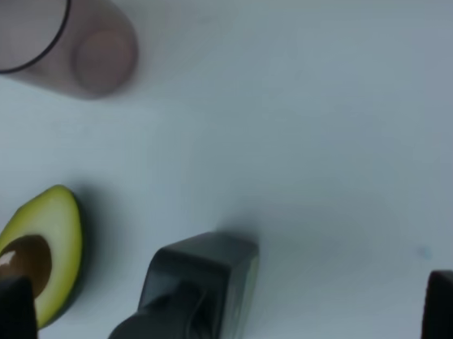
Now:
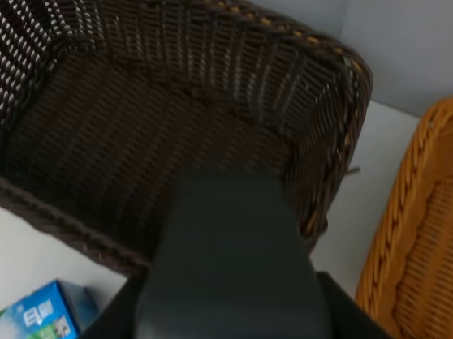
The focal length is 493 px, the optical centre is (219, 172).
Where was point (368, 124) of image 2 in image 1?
out of view
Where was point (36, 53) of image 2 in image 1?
out of view
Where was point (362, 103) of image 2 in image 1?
out of view
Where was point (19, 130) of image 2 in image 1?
out of view
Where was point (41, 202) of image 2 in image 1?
out of view
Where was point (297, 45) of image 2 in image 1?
out of view
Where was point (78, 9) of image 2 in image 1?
out of view
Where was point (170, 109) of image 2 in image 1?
out of view
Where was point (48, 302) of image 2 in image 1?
out of view
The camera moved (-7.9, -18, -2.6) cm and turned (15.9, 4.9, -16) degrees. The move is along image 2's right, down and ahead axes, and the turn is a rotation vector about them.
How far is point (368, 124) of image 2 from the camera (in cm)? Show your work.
In image 1: out of view, so can't triangulate
Estimated depth ≈ 42.7 cm
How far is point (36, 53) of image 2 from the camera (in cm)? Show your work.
In image 1: out of view, so can't triangulate
Estimated depth ≈ 43.6 cm
